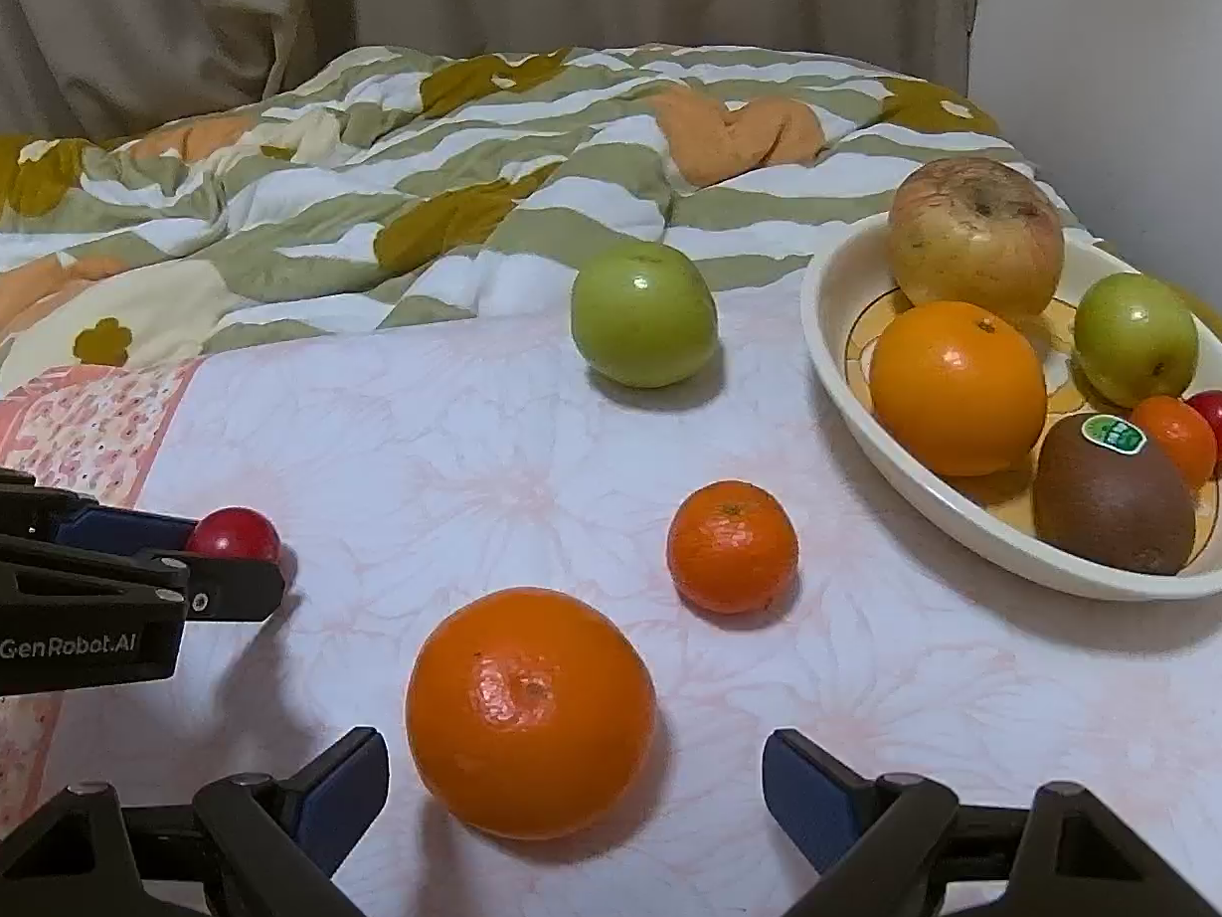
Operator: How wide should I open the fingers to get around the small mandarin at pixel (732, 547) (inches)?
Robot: 1.4
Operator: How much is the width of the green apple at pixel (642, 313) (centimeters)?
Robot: 5.0
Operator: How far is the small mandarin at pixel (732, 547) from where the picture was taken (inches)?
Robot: 7.5
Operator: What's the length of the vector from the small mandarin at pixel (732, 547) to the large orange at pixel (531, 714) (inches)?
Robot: 2.8
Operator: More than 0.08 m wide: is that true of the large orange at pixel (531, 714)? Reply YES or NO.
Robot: NO.
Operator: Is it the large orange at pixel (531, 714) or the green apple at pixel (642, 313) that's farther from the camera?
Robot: green apple
